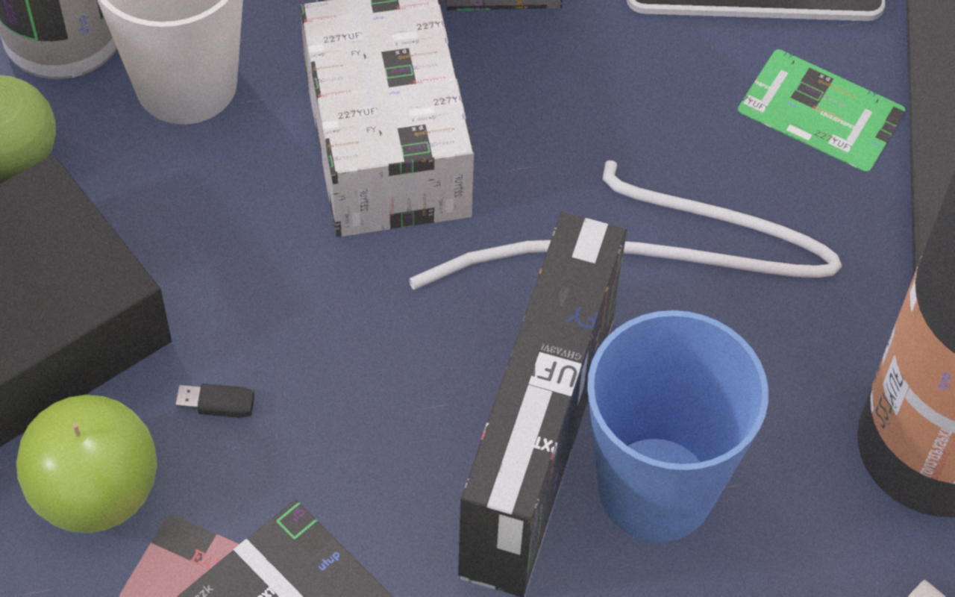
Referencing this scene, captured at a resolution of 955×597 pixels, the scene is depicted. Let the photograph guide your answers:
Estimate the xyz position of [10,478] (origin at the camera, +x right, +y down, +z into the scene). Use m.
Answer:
(-0.247, 0.095, 1.100)

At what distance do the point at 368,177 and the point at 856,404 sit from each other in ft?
0.960

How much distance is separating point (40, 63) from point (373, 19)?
0.200 metres

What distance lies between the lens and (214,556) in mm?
1079

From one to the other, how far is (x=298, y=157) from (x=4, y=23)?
18.4 centimetres

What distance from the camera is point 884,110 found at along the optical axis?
4.049ft

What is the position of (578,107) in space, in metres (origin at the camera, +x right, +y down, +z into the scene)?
(0.060, -0.113, 1.232)

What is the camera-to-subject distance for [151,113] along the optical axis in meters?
1.221

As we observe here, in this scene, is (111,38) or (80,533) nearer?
(80,533)

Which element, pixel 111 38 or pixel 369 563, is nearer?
pixel 369 563

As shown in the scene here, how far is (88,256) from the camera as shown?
110.4cm

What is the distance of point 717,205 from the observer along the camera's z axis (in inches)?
47.16

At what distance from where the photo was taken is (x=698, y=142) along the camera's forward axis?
1.221 metres

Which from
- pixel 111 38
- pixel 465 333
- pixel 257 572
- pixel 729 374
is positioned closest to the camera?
pixel 257 572

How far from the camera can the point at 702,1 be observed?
49.78 inches

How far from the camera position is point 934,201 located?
1188 mm

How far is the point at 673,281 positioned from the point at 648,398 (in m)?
0.108

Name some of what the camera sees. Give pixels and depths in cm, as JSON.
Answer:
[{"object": "plug", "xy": [216, 400], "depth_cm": 111.5}]
